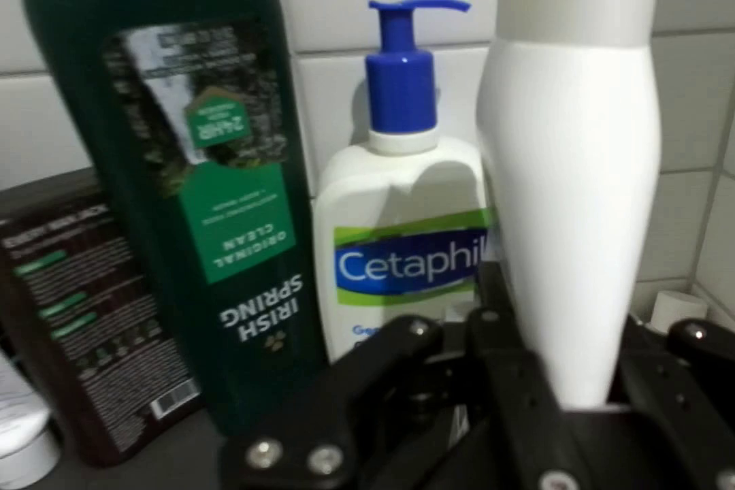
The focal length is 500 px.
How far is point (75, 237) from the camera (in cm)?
21.6
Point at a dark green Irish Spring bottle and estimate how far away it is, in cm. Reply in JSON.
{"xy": [197, 204], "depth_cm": 20.2}
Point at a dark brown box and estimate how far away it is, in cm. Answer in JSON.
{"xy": [95, 320], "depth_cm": 23.0}
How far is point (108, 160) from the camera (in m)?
0.184
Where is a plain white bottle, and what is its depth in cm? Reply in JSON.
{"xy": [570, 177], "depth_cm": 10.4}
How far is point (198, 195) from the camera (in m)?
0.201
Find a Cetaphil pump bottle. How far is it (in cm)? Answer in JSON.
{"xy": [400, 198], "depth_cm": 21.6}
